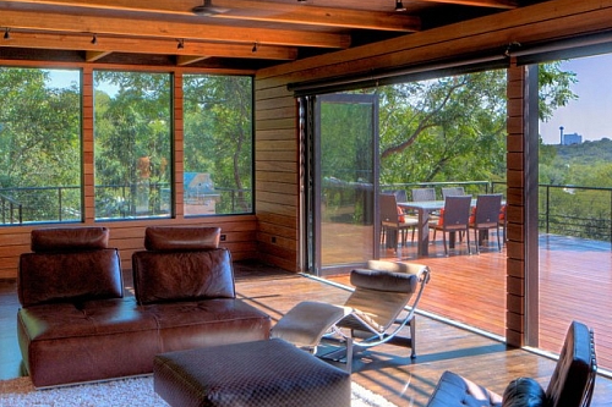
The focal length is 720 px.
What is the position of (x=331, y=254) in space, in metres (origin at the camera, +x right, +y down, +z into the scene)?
(0.29, 0.61, 8.56)

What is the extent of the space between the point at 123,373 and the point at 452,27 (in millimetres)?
3873

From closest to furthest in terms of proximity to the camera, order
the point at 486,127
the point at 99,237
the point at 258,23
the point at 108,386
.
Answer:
the point at 108,386 → the point at 99,237 → the point at 258,23 → the point at 486,127

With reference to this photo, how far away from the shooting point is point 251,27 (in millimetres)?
7006

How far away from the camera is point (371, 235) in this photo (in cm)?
857

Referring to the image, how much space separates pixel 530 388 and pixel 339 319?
1.67 meters

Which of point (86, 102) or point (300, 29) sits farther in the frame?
point (86, 102)

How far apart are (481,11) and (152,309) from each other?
348cm

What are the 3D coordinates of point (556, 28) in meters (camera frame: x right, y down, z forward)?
(1.76, -1.24, 5.08)

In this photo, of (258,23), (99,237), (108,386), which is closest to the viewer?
(108,386)

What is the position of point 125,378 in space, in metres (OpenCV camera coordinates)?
(-1.15, 1.11, 4.56)

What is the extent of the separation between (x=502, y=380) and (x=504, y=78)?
9.85m

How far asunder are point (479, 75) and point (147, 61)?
7145mm

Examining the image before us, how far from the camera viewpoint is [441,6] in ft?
20.5

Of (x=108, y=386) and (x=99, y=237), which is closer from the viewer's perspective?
(x=108, y=386)

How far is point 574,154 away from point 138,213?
694 cm

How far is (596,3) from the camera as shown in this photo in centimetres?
478

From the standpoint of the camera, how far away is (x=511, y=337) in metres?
5.54

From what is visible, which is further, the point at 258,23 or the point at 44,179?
the point at 44,179

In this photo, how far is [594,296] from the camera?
7.08 m

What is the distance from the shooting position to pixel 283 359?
3.79 meters

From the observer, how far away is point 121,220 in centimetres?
895

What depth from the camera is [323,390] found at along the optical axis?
3.51m
